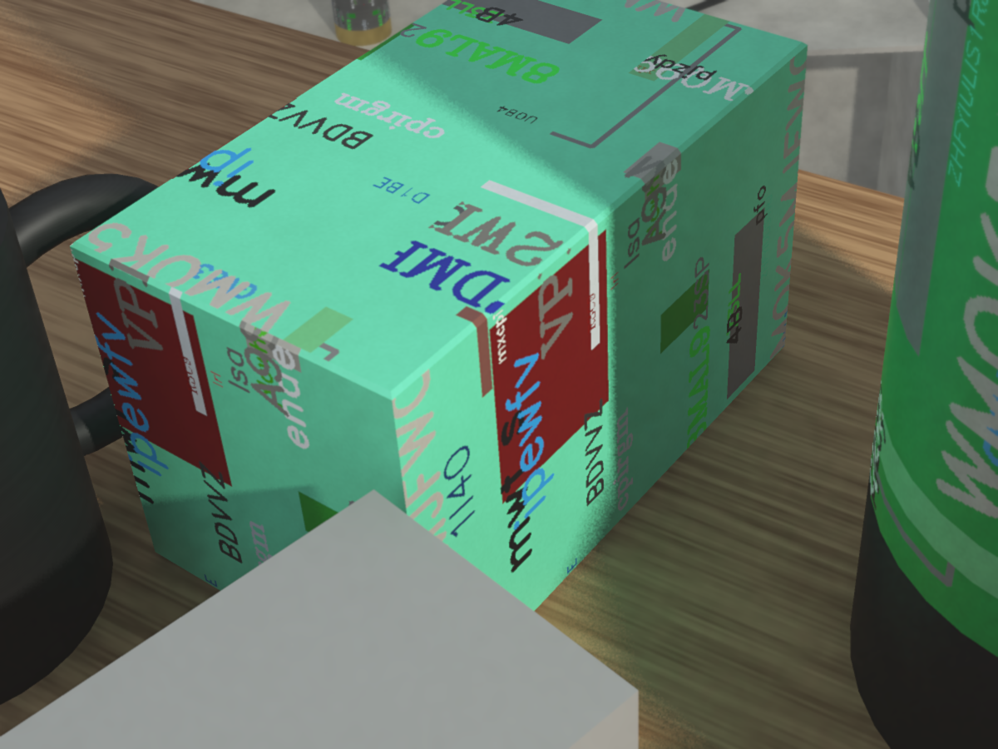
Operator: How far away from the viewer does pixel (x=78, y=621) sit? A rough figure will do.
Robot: ~30 cm.
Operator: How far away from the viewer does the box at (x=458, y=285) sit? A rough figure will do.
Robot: ~25 cm.
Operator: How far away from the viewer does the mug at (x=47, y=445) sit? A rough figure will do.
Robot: ~28 cm.
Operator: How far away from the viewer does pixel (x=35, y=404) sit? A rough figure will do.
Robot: ~27 cm.
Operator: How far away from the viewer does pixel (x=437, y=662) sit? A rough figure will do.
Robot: ~22 cm.
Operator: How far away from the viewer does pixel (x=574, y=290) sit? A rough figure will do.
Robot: ~27 cm.
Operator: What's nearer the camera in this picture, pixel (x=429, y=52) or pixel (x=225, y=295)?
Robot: Pixel (x=225, y=295).
